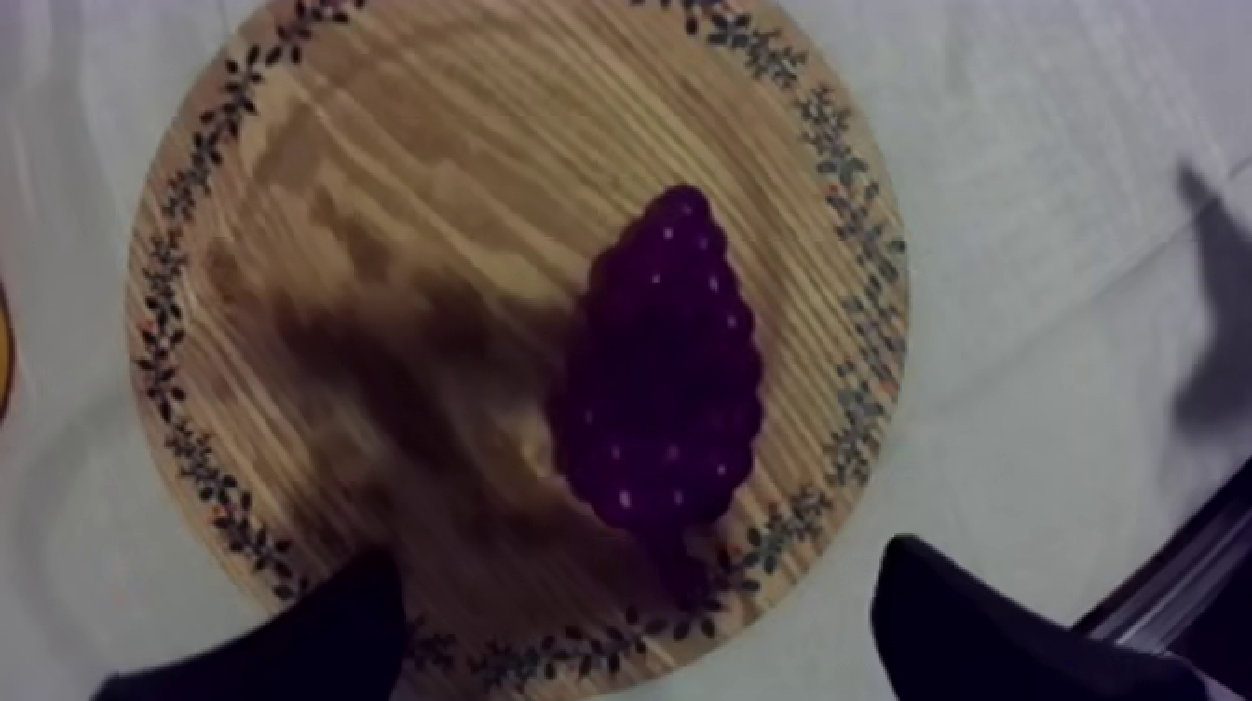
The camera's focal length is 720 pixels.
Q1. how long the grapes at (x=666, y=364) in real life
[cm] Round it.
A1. 13 cm.

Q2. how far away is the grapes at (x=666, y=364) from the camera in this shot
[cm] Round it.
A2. 27 cm.

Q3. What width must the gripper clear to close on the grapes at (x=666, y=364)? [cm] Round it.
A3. 8 cm.

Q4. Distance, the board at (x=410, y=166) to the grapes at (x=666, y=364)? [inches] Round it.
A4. 5 in.

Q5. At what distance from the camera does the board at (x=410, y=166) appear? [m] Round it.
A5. 0.28 m.

